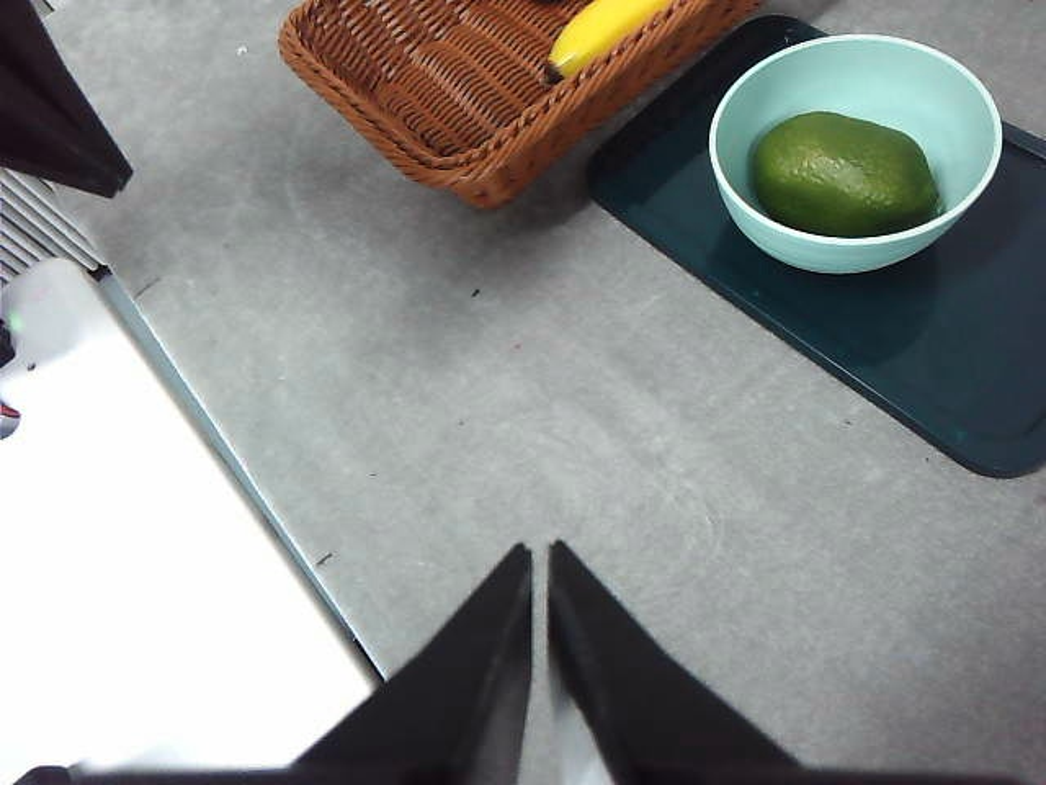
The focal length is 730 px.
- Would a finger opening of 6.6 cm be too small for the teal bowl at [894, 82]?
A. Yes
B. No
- A
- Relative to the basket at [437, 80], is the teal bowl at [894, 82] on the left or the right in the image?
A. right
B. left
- A
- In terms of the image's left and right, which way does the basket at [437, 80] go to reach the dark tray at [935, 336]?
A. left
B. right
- B
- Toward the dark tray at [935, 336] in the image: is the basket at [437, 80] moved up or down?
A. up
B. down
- B
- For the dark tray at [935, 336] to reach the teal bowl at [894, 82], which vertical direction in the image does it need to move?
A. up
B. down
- A
